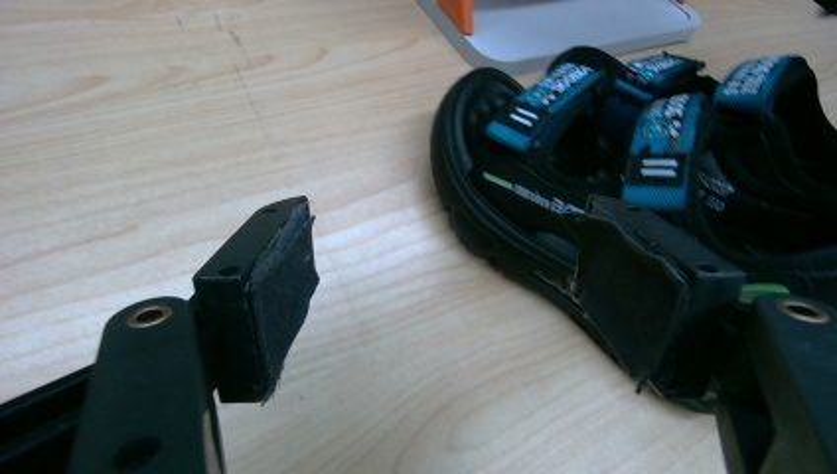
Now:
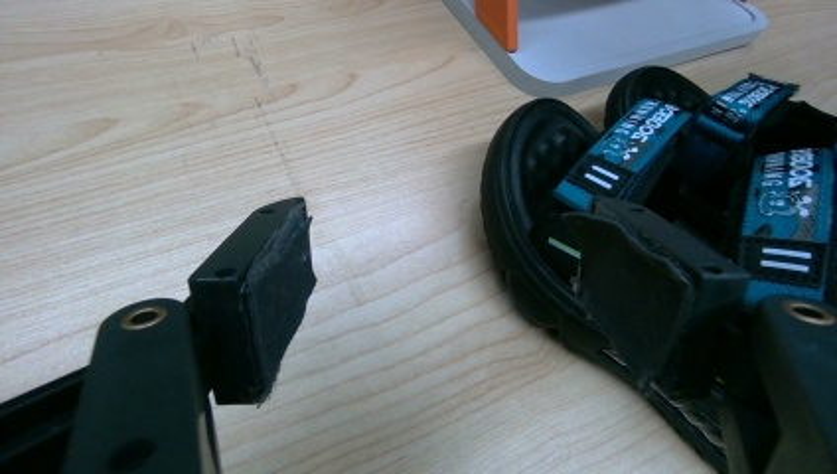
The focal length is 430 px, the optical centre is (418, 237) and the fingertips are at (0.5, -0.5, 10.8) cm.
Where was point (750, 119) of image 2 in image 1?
[655, 81]
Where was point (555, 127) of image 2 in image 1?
[495, 91]
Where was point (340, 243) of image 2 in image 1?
[308, 185]
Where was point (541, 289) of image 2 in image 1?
[480, 219]
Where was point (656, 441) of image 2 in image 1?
[578, 352]
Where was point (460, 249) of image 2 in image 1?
[413, 195]
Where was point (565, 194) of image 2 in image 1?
[495, 132]
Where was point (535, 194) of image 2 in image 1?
[476, 142]
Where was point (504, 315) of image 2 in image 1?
[449, 248]
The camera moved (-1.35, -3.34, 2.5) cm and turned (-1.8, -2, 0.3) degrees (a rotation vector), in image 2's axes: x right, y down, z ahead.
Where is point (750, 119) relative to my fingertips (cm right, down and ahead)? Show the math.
Match in image 1: (655, 81)
Lens distortion: small
Corrected for the turn = (655, 81) rotated by (1.8, 2, -0.3) degrees = (677, 61)
Shift in x = 677 - 750 = -73 px
Pixels from centre = 677 - 418 = 259 px
Depth = (focal length * move right - pixels from centre * move ahead) / shift = (430 * (-1.35) - 259 * 2.5) / (-73) = (-580.5 - 647.5) / (-73) = -1228 / (-73) = 16.8 cm
Right of the camera ≈ 13.1 cm
Down from the camera ≈ -4.7 cm
Offset = (right, down, depth) - fingertips = (13.1, -4.7, 16.8) - (0.5, -0.5, 10.8) = (12.6, -4.2, 6.0) cm
Between the fingers? no
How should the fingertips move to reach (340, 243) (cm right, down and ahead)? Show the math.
Match in image 1: (308, 185)
Lens distortion: small
Corrected for the turn = (308, 185) rotated by (1.8, 2, -0.3) degrees = (323, 172)
Shift in y = 172 - 243 = -71 px
Pixels from centre = 172 - 237 = -65 px
Depth = (focal length * move down - pixels from centre * move ahead) / shift = (430 * (-3.34) - (-65) * 2.5) / (-71) = (-1436.2 - (-162.5)) / (-71) = -1273.7 / (-71) = 17.9 cm
Right of the camera = (x - centre x) * depth / focal length = (340 - 418) * 17.9 / 430 = -3.2 cm
Down from the camera = (y - centre y) * depth / focal length = (243 - 237) * 17.9 / 430 = 0.2 cm
Offset = (right, down, depth) - fingertips = (-3.2, 0.2, 17.9) - (0.5, -0.5, 10.8) = (-3.7, 0.7, 7.1) cm
Between the fingers? no
